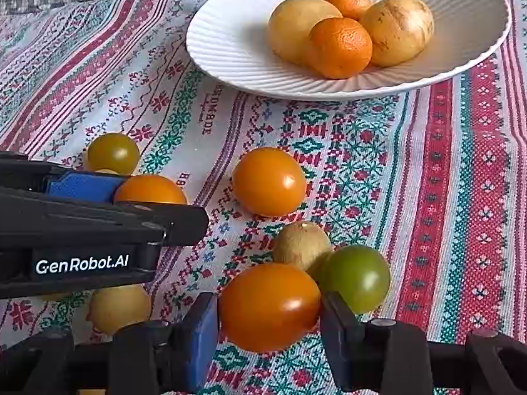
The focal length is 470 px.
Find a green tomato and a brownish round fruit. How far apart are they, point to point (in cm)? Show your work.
Green tomato: pixel (357, 278), depth ≈ 17.0 cm
Brownish round fruit: pixel (301, 246), depth ≈ 18.9 cm
Offset across the image ≈ 2.2 cm
Depth offset = 18.9 - 17.0 = 1.9 cm
Total distance = sqrt(offset across the image^2 + depth offset^2) = sqrt(2.2^2 + 1.9^2) = 2.9 cm
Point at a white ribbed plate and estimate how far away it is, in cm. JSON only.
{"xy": [229, 46], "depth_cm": 30.0}
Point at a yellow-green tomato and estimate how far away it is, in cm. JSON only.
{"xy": [113, 154], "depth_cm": 26.0}
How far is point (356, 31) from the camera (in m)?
0.247
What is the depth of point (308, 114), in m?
0.256
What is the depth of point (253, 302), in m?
0.138
